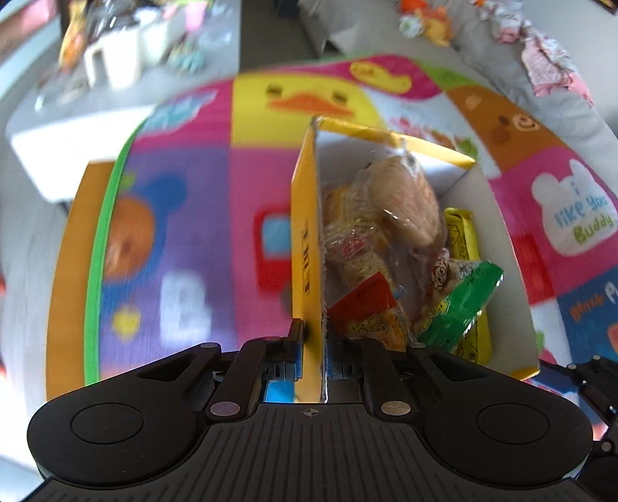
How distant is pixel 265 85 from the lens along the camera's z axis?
0.317 m

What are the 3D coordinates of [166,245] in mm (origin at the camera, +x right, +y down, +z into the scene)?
(-105, -7, 195)

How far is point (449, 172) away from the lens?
206mm

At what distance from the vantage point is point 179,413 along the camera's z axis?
57 millimetres

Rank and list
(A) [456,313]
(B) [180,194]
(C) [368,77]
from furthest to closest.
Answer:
(C) [368,77] → (B) [180,194] → (A) [456,313]

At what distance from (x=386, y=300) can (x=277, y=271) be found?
3.45 inches

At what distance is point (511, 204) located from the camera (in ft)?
1.080

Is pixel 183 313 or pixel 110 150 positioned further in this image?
pixel 110 150

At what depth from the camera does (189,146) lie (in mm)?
238

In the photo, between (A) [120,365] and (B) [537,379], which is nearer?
(A) [120,365]

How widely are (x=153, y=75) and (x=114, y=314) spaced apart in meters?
0.547

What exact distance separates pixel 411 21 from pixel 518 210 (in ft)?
3.308

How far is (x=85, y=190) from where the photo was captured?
0.652 ft

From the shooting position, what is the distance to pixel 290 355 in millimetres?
97

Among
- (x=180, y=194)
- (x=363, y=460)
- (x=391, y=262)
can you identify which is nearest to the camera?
(x=363, y=460)

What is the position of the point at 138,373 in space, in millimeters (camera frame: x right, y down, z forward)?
(-50, 35, 69)

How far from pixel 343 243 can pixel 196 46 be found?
0.561 meters

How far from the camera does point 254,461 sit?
0.046 meters

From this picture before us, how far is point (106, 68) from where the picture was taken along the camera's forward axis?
37.3 centimetres

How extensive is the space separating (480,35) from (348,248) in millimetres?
1425

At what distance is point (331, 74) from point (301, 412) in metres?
0.470

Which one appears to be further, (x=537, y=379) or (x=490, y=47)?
(x=490, y=47)

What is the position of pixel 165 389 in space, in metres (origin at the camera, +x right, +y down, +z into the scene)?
(-0.038, 0.036, 0.065)
